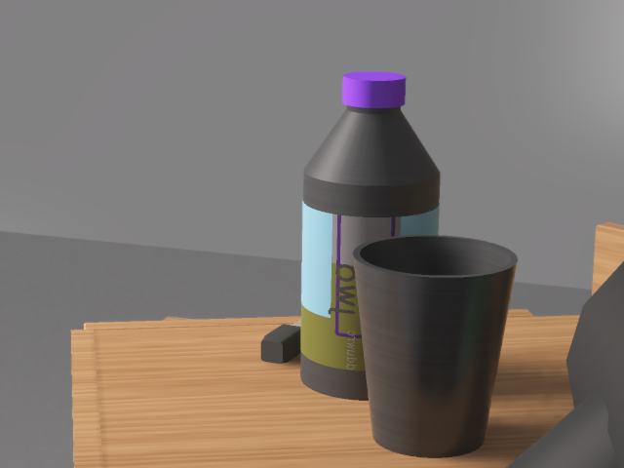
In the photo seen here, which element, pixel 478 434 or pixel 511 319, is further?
pixel 511 319

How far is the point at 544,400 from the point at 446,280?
133mm

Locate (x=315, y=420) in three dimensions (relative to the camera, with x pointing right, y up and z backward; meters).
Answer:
(0.002, -0.087, -0.730)

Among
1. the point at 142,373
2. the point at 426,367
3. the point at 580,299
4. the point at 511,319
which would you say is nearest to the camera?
the point at 426,367

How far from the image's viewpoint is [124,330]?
0.86 meters

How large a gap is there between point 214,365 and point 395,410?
0.480 ft

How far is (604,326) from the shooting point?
0.56 m

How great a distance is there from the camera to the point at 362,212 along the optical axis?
73.4 centimetres

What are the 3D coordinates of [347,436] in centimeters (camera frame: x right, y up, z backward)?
(1.6, -9.2, -71.2)

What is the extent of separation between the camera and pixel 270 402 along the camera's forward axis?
2.469 ft

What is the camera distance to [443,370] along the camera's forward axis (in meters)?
0.67

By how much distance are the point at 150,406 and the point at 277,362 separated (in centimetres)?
8.5

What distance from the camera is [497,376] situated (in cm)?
79.3

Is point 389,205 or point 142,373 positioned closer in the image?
point 389,205

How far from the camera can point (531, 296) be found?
17.631 ft

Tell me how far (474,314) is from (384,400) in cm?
5.8

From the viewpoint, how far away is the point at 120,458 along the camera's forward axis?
0.68 m
